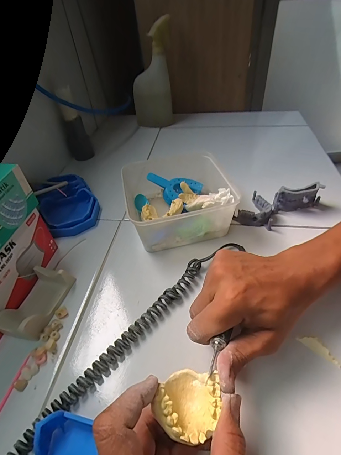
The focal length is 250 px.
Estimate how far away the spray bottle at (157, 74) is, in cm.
66.8
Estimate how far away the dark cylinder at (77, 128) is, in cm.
55.5
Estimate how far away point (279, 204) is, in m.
0.399
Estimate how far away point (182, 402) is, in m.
0.180
